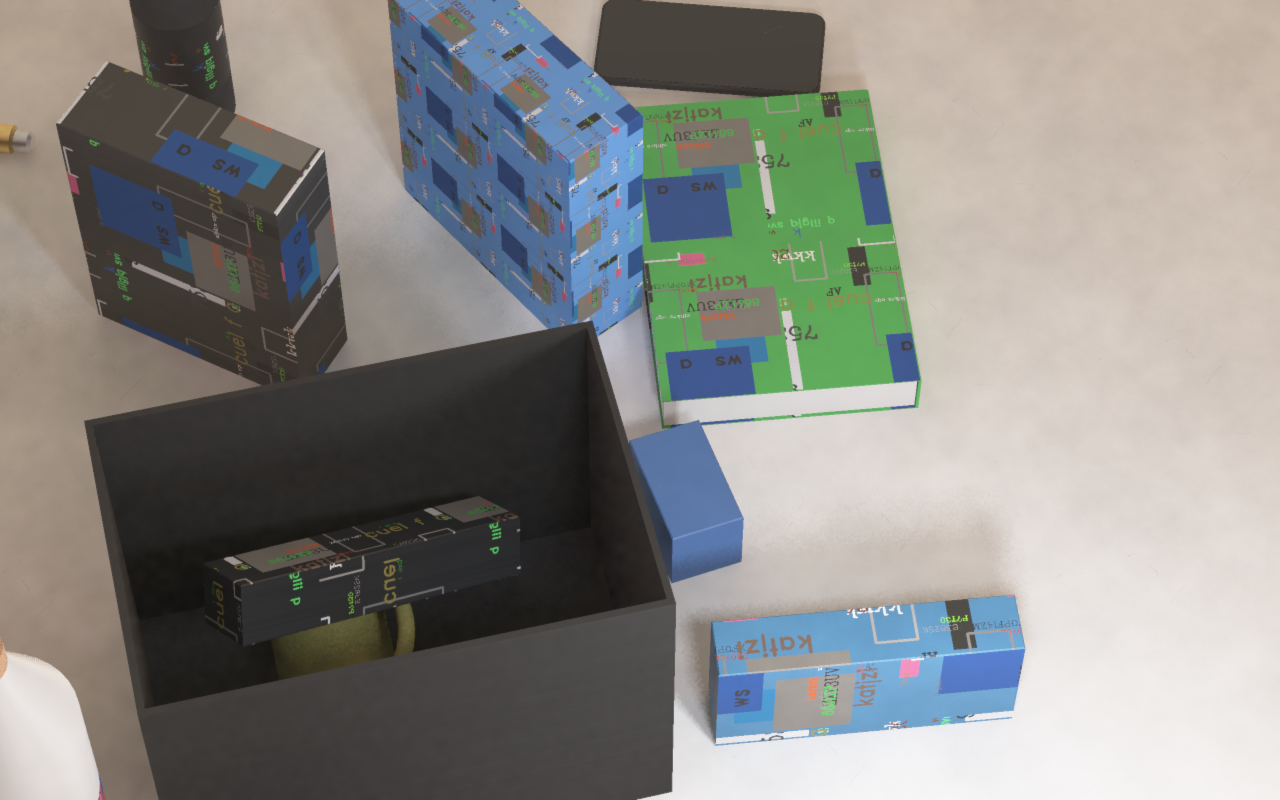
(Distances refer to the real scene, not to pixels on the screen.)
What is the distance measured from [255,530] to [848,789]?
395mm

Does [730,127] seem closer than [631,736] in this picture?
No

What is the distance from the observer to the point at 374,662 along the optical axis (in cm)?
179.5

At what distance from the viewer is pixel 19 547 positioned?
2096mm

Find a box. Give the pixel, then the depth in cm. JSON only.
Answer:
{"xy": [522, 156], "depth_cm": 206.9}

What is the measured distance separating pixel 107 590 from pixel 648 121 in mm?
497

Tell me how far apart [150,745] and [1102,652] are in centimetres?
61.2

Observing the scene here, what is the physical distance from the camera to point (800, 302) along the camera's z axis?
216.9 centimetres

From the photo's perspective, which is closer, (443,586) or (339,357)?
(443,586)

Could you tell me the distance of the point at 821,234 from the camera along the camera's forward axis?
2.202m

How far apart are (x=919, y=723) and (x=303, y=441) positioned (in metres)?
0.416

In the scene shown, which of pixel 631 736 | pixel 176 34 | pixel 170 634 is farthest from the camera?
pixel 176 34

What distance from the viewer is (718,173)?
7.321 ft

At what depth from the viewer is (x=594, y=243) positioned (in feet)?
6.909

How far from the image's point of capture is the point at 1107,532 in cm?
210.4

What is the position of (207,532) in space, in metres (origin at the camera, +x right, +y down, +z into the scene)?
(-0.263, 0.081, 2.001)

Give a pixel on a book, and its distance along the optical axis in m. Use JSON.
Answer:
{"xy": [772, 261], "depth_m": 2.189}

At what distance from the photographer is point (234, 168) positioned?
6.615 feet

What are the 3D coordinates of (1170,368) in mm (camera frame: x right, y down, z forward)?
(352, -21, 2178)
